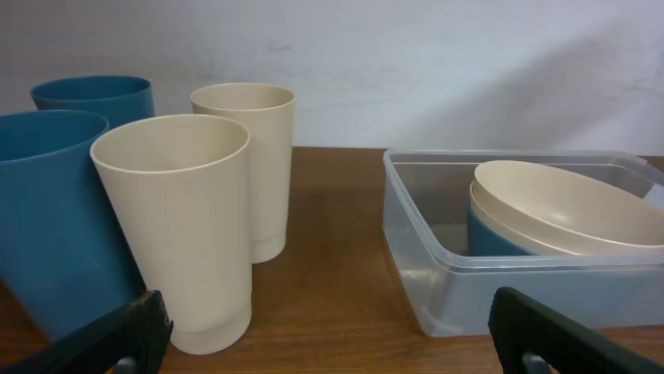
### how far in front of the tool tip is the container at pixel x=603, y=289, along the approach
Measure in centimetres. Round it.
13

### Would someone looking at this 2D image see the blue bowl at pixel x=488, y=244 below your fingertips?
no

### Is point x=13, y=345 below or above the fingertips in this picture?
below

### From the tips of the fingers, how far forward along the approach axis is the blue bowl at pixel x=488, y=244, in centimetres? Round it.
19

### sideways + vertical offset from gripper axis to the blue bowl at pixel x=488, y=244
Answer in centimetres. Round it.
right 15, then down 12

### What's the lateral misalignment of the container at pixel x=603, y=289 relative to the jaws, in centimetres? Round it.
right 21

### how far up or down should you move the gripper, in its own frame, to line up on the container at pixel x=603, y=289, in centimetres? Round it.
down 11

